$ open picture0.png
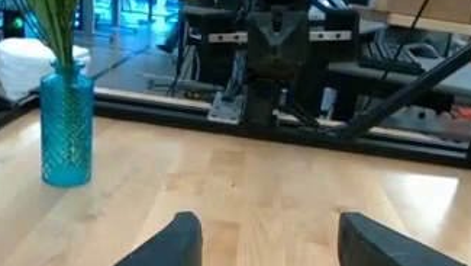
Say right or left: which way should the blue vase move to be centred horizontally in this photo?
right
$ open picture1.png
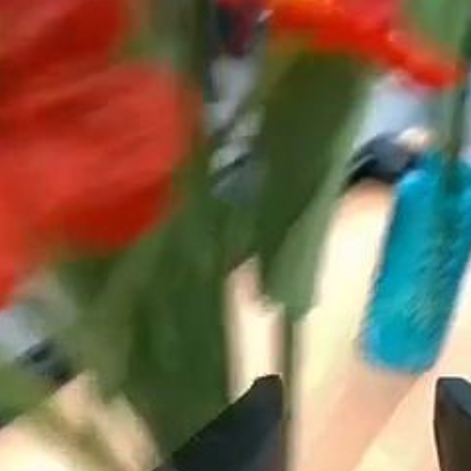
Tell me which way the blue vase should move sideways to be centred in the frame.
left
